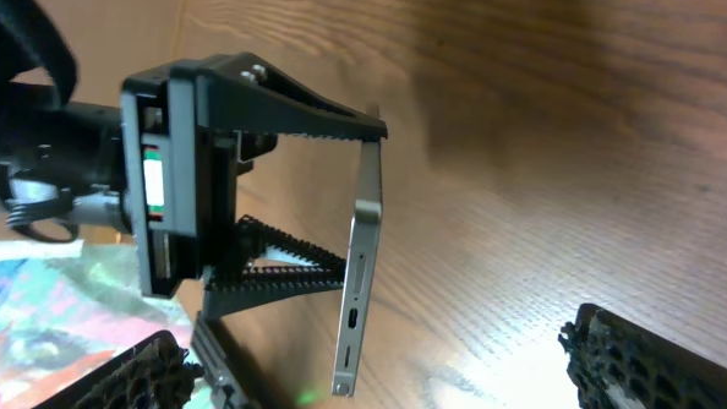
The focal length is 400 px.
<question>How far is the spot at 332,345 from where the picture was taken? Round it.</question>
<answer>around 40 centimetres</answer>
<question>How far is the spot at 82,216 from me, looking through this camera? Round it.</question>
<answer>around 16 centimetres</answer>
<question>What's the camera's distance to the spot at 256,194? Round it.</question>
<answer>around 51 centimetres</answer>
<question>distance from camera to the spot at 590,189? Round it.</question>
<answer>around 23 centimetres</answer>
